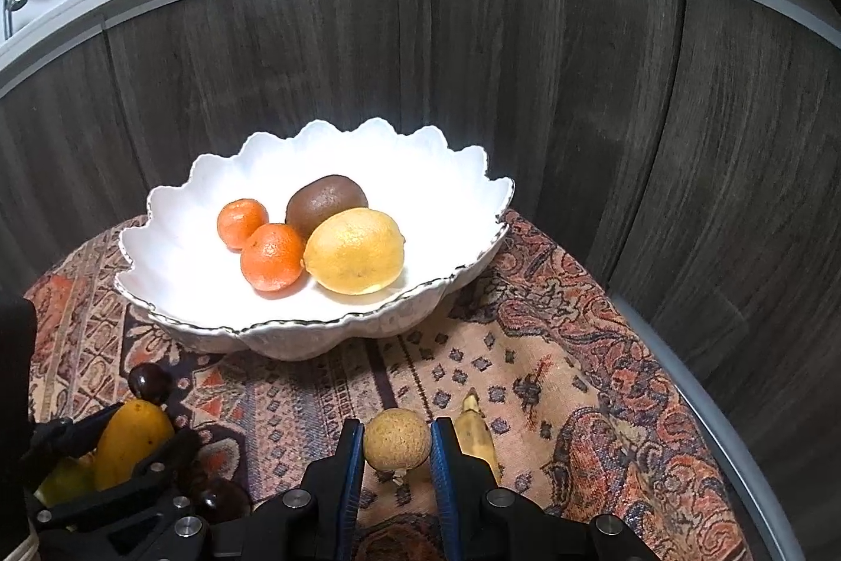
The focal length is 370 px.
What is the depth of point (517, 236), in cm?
27.4
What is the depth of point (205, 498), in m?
0.137
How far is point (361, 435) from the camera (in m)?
0.112
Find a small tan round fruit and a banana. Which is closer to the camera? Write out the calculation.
Small tan round fruit: at (397, 440), depth ≈ 11.0 cm
Banana: at (476, 440), depth ≈ 14.9 cm
Comparison: 11.0 < 14.9
Closer to the camera: small tan round fruit
